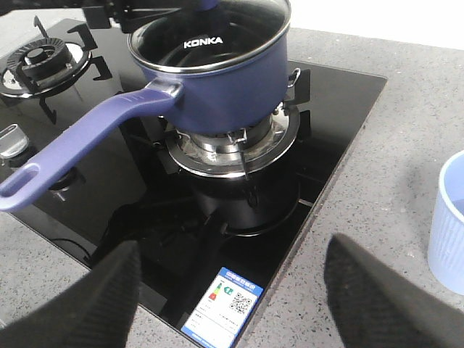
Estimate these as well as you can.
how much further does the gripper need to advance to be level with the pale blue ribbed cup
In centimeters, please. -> 11.8 centimetres
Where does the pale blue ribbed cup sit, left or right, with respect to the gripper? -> right
